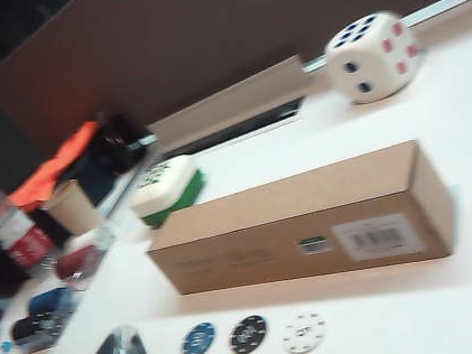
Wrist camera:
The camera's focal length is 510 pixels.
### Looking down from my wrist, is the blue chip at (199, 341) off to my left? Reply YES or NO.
NO

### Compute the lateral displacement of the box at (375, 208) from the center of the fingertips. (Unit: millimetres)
right: 158 mm

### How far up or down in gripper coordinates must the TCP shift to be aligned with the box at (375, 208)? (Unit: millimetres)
down: 167 mm

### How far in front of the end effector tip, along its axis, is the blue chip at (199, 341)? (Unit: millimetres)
approx. 253 mm

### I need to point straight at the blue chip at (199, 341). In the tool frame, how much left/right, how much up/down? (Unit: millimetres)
right: 30 mm, down: 340 mm

